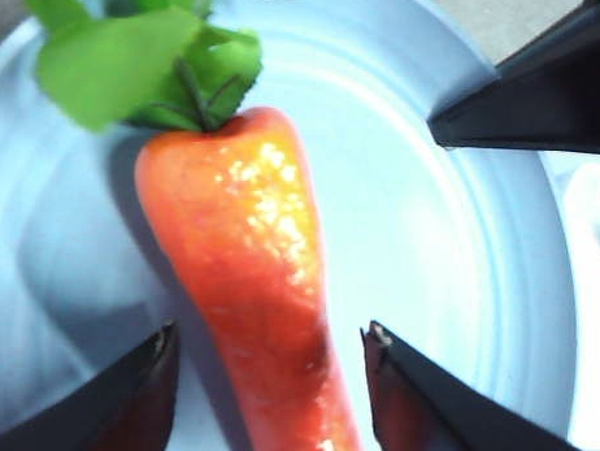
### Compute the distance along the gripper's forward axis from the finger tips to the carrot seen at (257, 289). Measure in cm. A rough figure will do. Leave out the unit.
2

